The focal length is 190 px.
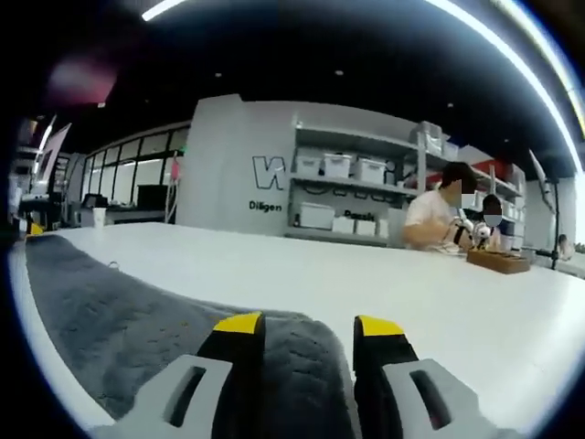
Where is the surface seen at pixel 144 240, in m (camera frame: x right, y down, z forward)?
(-0.497, 0.040, 0.452)

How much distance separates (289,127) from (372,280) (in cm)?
268.9

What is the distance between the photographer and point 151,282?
0.220 m

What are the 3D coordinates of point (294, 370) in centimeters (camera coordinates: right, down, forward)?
(-0.6, 9.6, 10.4)

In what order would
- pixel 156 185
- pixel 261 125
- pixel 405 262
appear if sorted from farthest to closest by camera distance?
pixel 156 185, pixel 261 125, pixel 405 262

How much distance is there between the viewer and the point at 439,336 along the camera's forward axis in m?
0.162

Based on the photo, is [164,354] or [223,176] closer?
[164,354]

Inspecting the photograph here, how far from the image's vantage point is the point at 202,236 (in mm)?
683

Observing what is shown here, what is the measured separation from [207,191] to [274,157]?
1.076 meters

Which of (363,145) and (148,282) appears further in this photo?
(363,145)

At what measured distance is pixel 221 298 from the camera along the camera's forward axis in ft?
0.758

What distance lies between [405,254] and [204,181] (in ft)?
8.792

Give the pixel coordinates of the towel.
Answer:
[119, 302]

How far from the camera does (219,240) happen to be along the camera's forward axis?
0.648 meters

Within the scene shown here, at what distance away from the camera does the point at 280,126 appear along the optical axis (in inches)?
99.73

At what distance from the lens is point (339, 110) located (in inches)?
98.83

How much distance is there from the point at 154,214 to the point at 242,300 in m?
2.816

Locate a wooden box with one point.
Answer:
(499, 261)

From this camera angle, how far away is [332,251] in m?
0.687
